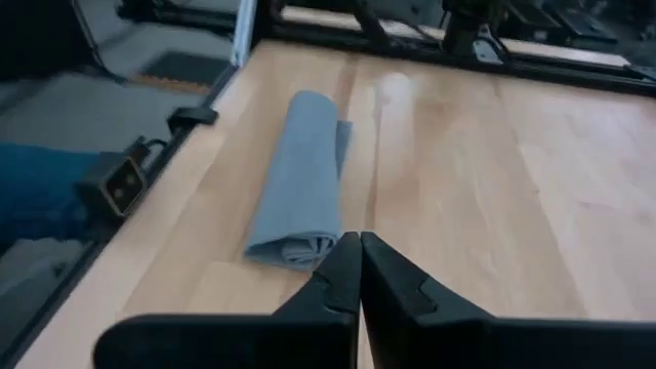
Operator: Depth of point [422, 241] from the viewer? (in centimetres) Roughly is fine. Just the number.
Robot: 32
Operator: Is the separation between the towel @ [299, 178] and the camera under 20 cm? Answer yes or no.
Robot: No.
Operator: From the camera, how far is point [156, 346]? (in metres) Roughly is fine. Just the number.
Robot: 0.04
